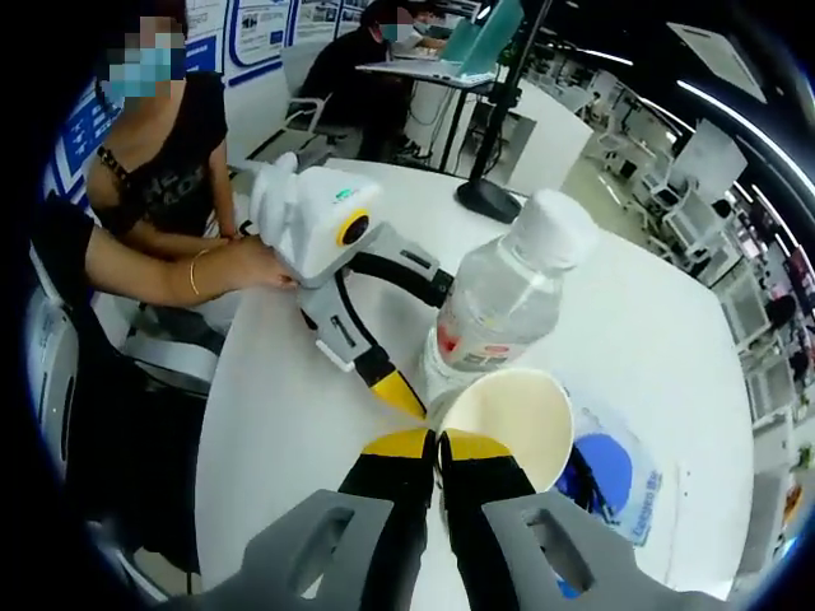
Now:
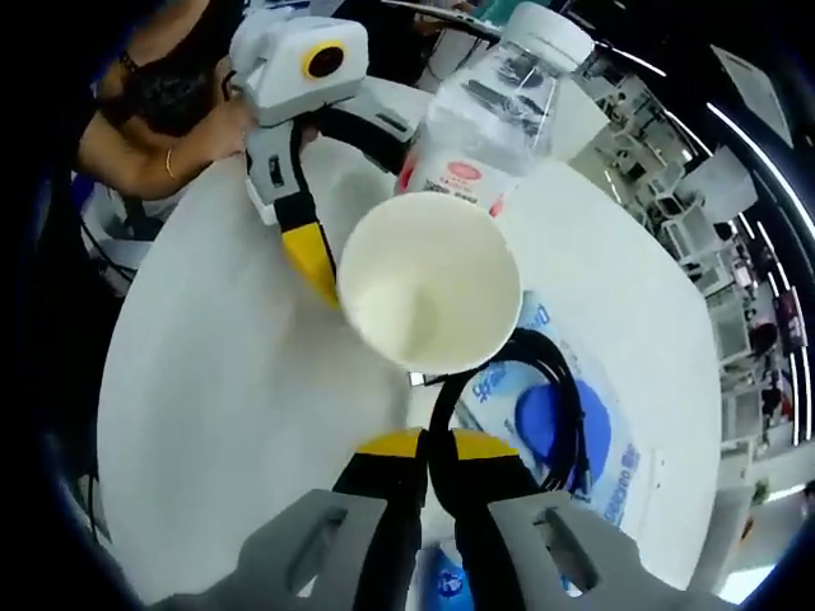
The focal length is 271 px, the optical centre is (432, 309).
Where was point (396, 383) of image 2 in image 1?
hidden
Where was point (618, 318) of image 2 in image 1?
[633, 362]
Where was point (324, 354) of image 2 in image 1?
hidden
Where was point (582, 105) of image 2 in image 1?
[565, 121]
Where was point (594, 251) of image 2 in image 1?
[605, 304]
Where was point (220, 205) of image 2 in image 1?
[273, 342]
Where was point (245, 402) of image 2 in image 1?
hidden
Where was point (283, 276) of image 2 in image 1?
[355, 408]
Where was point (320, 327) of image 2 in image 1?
hidden
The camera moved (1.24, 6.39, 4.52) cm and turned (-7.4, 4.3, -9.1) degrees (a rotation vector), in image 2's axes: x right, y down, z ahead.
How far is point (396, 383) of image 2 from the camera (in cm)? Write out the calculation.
Same point in image 1: hidden, so can't triangulate
Estimated depth ≈ 16.6 cm
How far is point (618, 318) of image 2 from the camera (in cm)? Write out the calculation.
Same point in image 1: (633, 362)
Lens distortion: too large to triangulate
Estimated depth ≈ 28.1 cm
